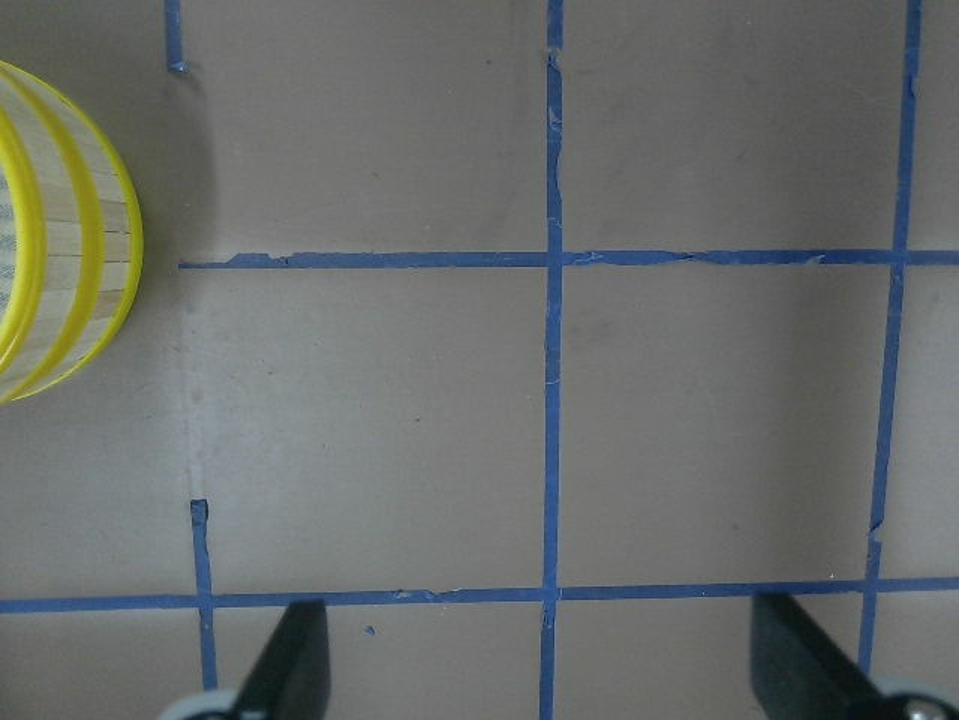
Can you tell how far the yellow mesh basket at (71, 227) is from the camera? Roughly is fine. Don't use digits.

Thirty-seven centimetres.

